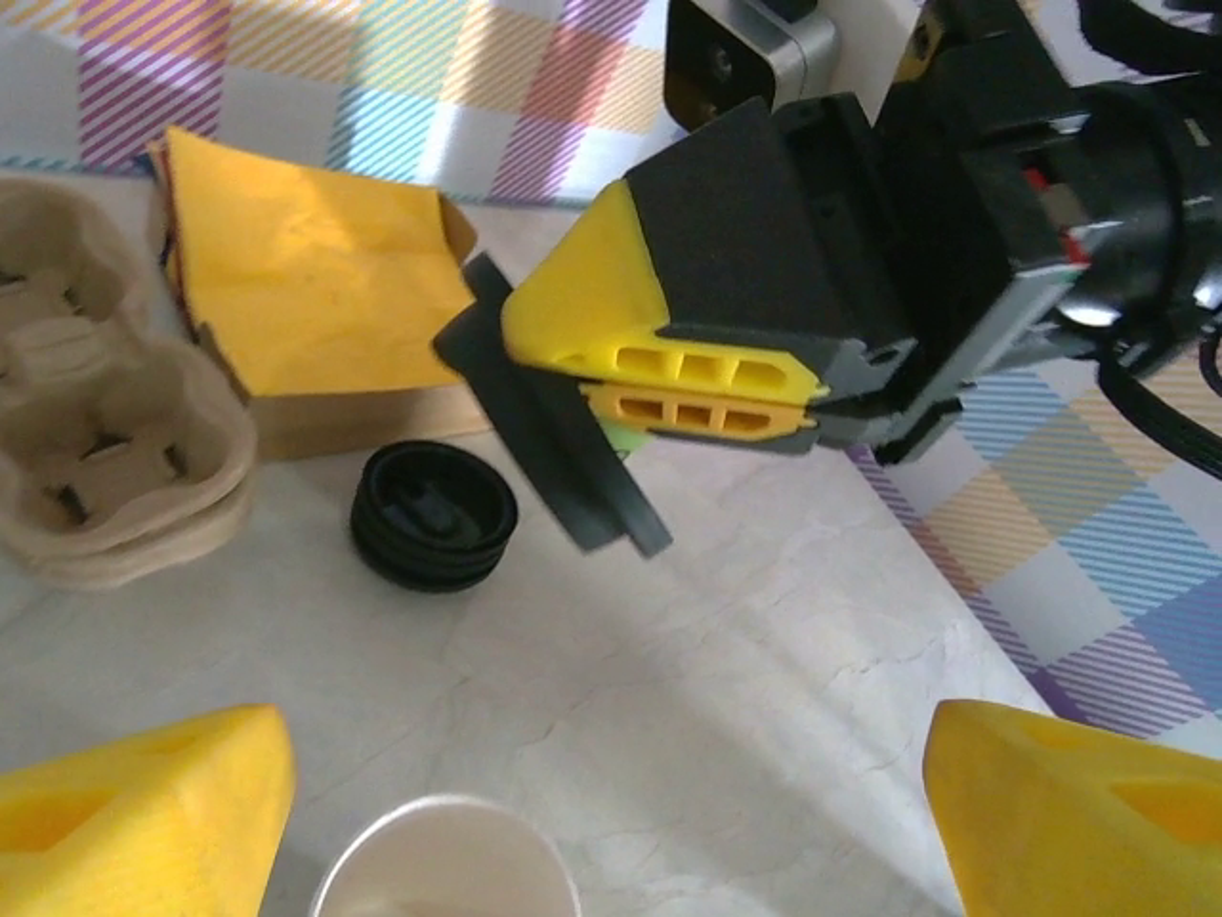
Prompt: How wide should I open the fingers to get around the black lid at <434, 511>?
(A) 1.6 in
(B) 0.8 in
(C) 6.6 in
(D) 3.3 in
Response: D

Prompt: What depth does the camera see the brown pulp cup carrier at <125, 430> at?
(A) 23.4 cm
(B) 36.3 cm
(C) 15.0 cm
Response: B

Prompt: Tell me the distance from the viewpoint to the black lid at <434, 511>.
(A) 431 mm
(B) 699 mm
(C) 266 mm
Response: A

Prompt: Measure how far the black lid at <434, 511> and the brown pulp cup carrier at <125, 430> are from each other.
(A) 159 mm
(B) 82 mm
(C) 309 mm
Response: A

